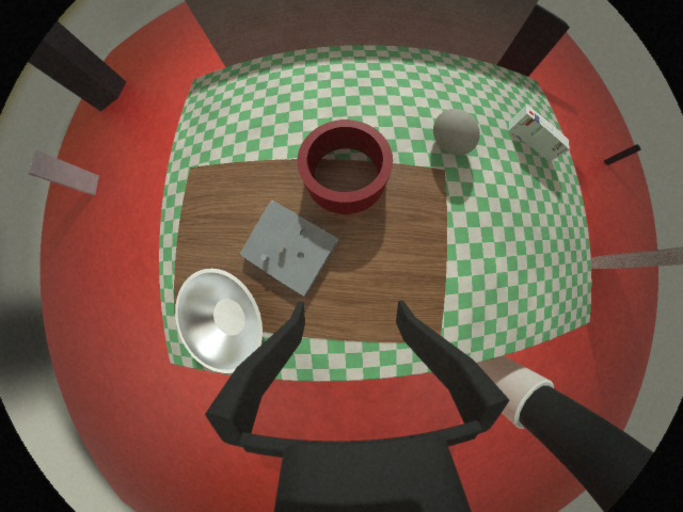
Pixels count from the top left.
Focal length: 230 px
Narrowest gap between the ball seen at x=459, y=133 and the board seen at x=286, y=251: 168 millimeters
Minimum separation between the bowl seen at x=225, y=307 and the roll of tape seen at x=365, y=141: 115 millimeters
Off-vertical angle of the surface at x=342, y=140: 0°
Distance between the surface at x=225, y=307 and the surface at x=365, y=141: 256 millimeters
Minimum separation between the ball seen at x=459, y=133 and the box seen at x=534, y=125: 101 millimeters
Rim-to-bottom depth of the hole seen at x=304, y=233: 4 millimeters
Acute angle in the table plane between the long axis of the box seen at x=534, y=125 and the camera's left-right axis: 24°
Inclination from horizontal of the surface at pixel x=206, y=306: 39°
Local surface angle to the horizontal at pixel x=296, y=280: 0°
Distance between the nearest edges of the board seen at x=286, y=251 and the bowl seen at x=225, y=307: 26 millimeters
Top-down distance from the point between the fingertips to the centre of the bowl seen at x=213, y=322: 151 millimeters
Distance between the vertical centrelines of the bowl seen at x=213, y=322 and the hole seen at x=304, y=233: 140 millimeters
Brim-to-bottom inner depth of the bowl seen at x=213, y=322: 35 millimeters
